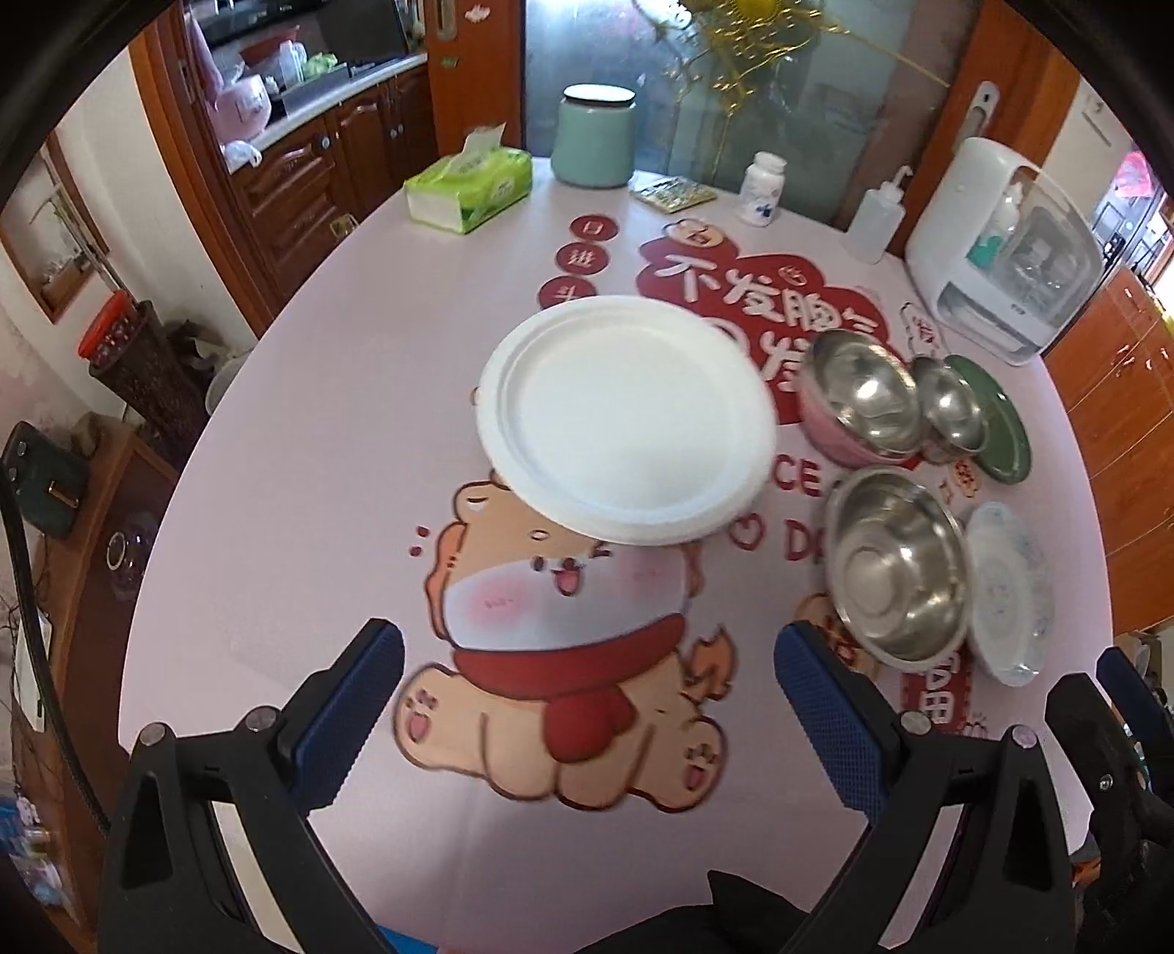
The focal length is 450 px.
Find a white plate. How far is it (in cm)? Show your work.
Position in the image: (624, 418)
Opposite edges: (482, 371), (771, 468)
Span in pixels = √((771 − 482)² + (468 − 371)²) = 305 px
Actual span ≈ 23.2 cm
Depth = focal length × actual span ÷ span in pixels = 450 × 23.2 ÷ 305 = 34.2 cm
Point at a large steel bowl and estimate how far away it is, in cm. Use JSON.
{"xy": [899, 569], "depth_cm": 29.9}
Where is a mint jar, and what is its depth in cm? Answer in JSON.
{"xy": [593, 136], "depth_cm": 42.8}
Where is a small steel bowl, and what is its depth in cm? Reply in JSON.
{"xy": [950, 410], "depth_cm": 33.1}
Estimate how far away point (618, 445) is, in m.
0.33
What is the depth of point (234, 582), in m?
0.27
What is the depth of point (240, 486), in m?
0.30
